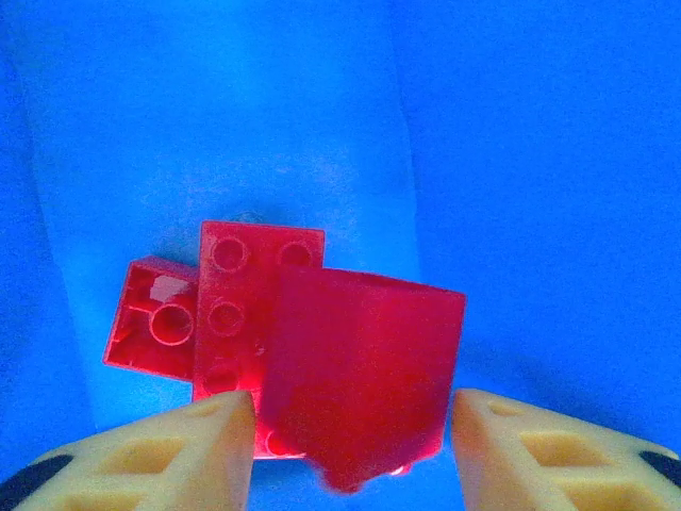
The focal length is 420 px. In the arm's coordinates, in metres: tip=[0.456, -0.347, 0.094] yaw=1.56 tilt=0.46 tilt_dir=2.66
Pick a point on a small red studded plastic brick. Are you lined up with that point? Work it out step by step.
Small red studded plastic brick: pixel (360, 361)
Spot straight below the gripper: (351, 413)
Gap right in the image ~ -0.001 m
Gap up in the image ~ 0.017 m
Image right, in the arm's axes = (cos(yaw), sin(yaw)) = (cos(1.56), sin(1.56)) = (0.011, 1.000)
Image up, in the arm's axes = (-sin(yaw), cos(yaw)) = (-1.000, 0.011)
Move = gap right * image right + gap up * image up = -0.001 * (0.011, 1.000) + 0.017 * (-1.000, 0.011) = (-0.017, -0.001) m
Target = tip + move = (0.456, -0.347) + (-0.017, -0.001) = (0.439, -0.348) m
Distance to move = sqrt((-0.017)**2 + (-0.001)**2) = 0.017 m
Lined up (within 0.02 m)? 0.017 < 0.02, so yes
